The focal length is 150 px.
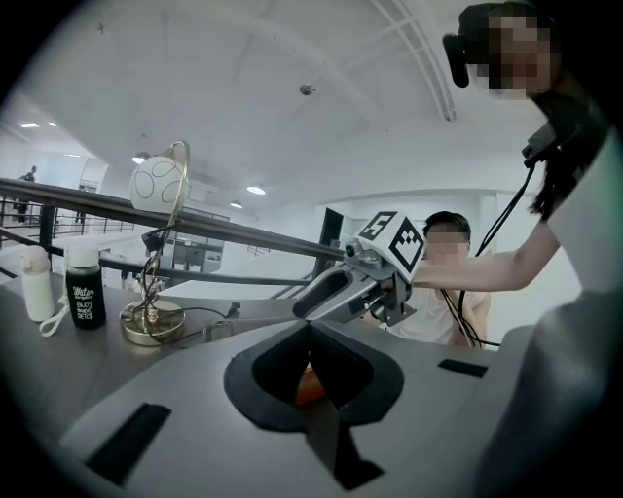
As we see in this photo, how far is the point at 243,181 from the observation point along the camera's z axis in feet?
15.312

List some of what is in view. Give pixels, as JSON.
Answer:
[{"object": "orange pack", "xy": [309, 390]}]

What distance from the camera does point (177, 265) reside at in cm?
459.6

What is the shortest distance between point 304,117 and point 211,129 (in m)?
2.242

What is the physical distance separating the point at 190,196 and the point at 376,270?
6.589 metres

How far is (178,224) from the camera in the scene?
0.409 meters

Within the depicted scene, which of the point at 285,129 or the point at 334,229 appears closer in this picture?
the point at 285,129

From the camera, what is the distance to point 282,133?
2.728 m

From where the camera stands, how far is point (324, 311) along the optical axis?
0.521 ft

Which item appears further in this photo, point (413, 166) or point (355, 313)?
point (413, 166)

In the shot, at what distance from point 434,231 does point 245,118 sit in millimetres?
3716

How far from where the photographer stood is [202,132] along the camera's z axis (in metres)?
2.562

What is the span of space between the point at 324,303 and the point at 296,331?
8.5 cm

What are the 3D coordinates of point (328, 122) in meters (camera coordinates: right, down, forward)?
(0.359, -2.480, 2.332)

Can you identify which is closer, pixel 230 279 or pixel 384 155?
pixel 230 279

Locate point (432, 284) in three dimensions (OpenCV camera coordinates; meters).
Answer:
(0.189, 0.055, 0.185)

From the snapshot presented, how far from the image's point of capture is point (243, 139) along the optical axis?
9.508 ft

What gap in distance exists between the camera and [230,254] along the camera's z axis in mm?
5125
